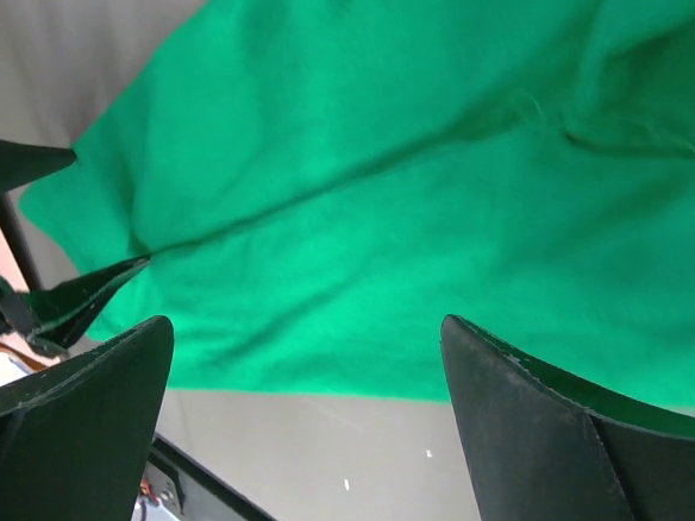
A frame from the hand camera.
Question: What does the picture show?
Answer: A robot's dark gripper fingers are above a piece of green cloth on a pale surface, with another dark gripper near the cloth's left edge.

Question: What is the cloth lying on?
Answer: The cloth is lying on a pale grey surface.

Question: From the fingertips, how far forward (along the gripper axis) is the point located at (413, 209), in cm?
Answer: About 5.4 cm.

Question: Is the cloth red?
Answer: No, it's green.

